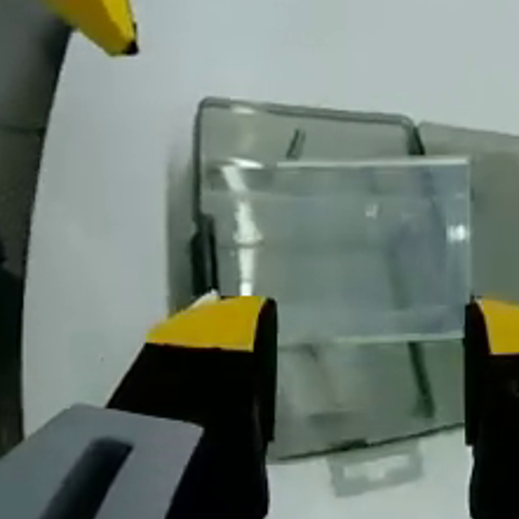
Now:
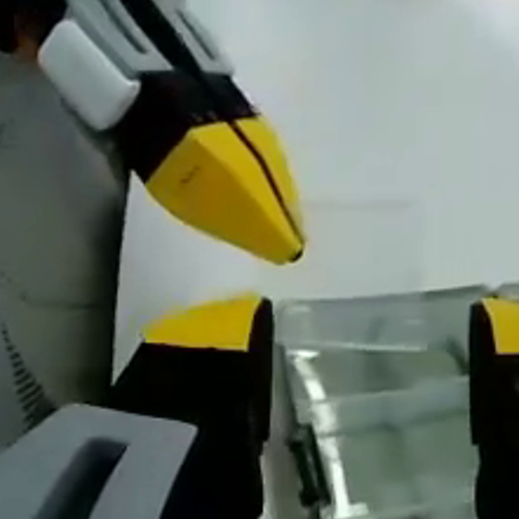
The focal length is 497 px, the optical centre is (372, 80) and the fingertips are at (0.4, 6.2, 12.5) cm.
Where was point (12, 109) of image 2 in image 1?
out of view
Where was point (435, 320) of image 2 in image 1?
[354, 144]
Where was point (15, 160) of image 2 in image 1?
out of view
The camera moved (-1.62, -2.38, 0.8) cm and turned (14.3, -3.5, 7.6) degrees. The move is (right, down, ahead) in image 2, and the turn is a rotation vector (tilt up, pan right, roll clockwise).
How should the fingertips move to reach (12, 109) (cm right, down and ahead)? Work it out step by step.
Match in image 1: out of view, so can't triangulate
Estimated depth ≈ 21.0 cm
Right of the camera ≈ -18.8 cm
Down from the camera ≈ 1.5 cm
Offset = (right, down, depth) − fingertips = (-18.8, 1.5, 21.0) − (0.4, 6.2, 12.5) = (-19.2, -4.7, 8.5) cm
Between the fingers? no
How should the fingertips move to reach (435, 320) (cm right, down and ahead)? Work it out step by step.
Match in image 1: (354, 144)
Lens distortion: too large to triangulate
Estimated depth ≈ 24.2 cm
Right of the camera ≈ 3.4 cm
Down from the camera ≈ 12.8 cm
Offset = (right, down, depth) − fingertips = (3.4, 12.8, 24.2) − (0.4, 6.2, 12.5) = (3.0, 6.6, 11.7) cm
Between the fingers? no
